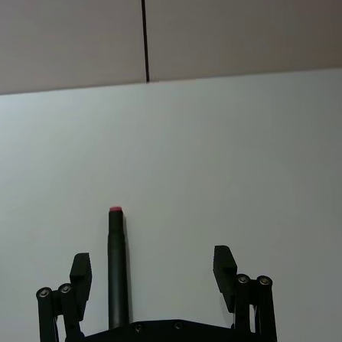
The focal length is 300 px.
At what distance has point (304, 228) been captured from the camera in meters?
0.342

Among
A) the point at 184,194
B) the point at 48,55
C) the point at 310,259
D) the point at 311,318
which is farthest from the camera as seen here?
the point at 48,55

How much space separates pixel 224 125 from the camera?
44.7 cm

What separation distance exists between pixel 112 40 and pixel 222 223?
0.288m

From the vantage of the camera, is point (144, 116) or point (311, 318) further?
point (144, 116)

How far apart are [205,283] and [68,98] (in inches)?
13.03

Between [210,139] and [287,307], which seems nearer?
[287,307]

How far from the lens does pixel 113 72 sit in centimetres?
44.9

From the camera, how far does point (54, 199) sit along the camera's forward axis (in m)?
0.352

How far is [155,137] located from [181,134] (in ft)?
0.122

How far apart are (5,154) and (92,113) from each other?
0.136m

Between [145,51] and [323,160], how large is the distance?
11.32 inches

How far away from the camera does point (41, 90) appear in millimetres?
457

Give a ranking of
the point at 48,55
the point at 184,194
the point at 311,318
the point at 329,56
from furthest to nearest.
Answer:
the point at 329,56, the point at 48,55, the point at 184,194, the point at 311,318

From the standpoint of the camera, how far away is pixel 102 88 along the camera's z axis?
46.6 centimetres

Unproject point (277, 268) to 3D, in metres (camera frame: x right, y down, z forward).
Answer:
(0.106, 0.097, 0.311)

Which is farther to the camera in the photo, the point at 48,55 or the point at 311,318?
the point at 48,55

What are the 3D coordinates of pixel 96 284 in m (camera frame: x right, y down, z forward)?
(-0.073, 0.112, 0.289)

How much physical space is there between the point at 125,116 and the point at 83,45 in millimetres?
115

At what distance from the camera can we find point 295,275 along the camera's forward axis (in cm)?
30.6

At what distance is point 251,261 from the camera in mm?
314

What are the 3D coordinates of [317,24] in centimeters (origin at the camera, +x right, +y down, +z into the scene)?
(20.4, -20.4, 43.5)

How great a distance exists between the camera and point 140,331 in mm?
111
